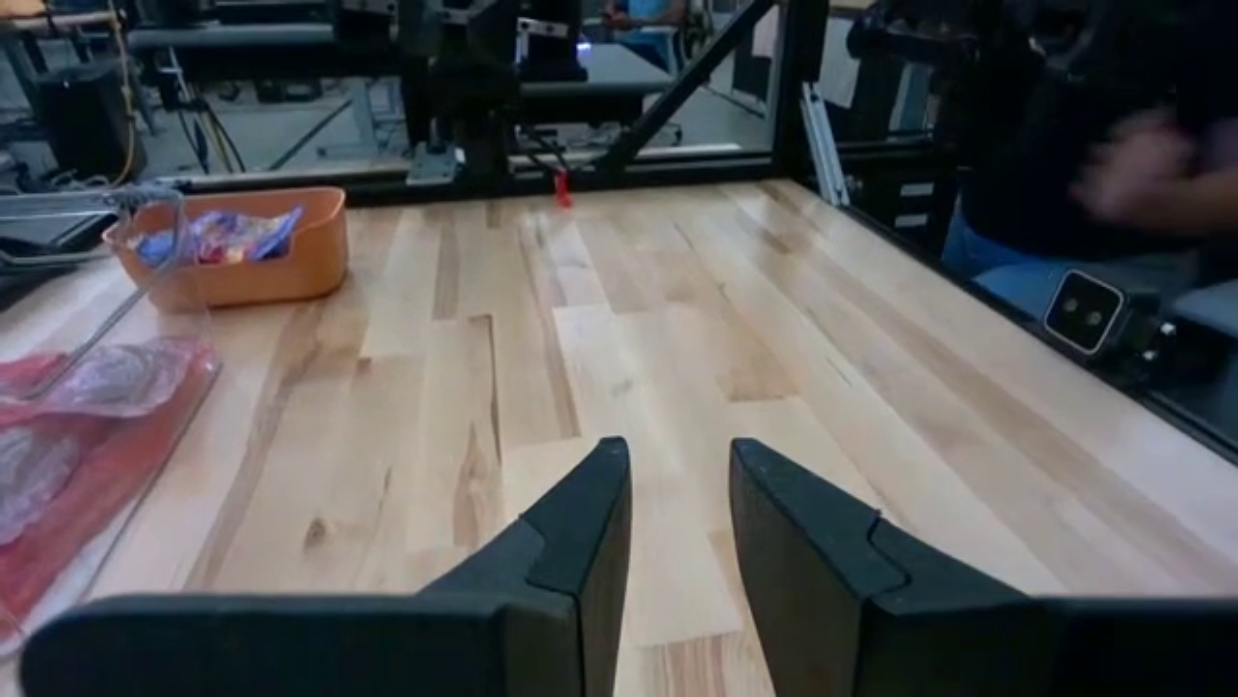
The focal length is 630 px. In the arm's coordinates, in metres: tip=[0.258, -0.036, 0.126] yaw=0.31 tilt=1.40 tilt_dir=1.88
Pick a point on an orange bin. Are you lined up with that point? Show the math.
Orange bin: at (298, 277)
Going straight down, the gripper lands: below the picture
Gap right in the picture ≈ -0.256 m
Gap up in the picture ≈ 0.345 m
Picture right, in the arm's axes = (cos(yaw), sin(yaw)) = (cos(0.31), sin(0.31)) = (0.952, 0.305)
Picture up, in the arm's axes = (-sin(yaw), cos(yaw)) = (-0.305, 0.952)
Move = gap right × picture right + gap up × picture up = -0.256 × (0.952, 0.305) + 0.345 × (-0.305, 0.952) = (-0.349, 0.250) m
Target = tip + move = (0.258, -0.036) + (-0.349, 0.250) = (-0.091, 0.214) m
Length of the move = √((-0.349)² + 0.250²) = 0.429 m
Lined up (within 0.02 m)? 0.429 ≥ 0.02, so no
